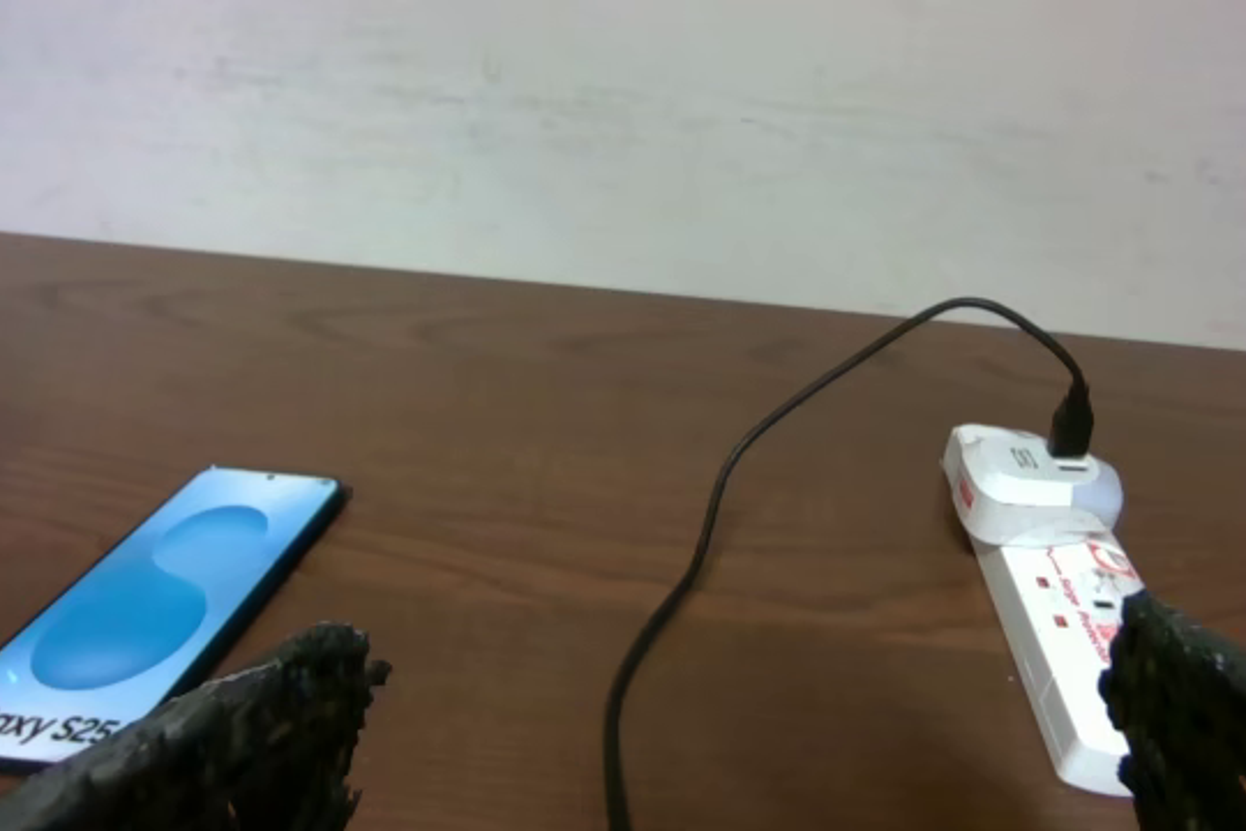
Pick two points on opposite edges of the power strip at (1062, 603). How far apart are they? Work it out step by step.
True size ≈ 6.0 cm
Edges: (1005, 626), (1137, 575)
Apparent size = √((1137 - 1005)² + (626 - 575)²) = 142 px
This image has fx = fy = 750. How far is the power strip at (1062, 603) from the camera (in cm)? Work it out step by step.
Distance from the camera = focal length × true size / apparent size = 750 × 6.0 / 142 = 31.7 cm
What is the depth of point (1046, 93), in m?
0.534
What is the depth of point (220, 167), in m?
0.587
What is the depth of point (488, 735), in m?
0.266
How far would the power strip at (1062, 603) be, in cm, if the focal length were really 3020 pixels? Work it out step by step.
Distance from the camera = focal length × true size / apparent size = 3020 × 6.0 / 142 = 127.6 cm
